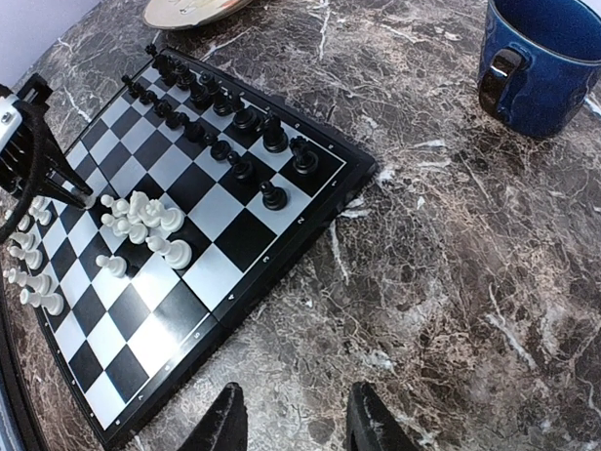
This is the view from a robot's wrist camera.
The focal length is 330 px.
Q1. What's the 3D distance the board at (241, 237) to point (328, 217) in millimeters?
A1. Looks like 57 mm.

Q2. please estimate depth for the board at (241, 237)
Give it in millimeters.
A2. Looks like 211 mm.

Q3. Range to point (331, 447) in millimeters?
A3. That's 168 mm.

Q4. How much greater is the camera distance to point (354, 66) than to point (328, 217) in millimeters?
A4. The gap is 55 mm.

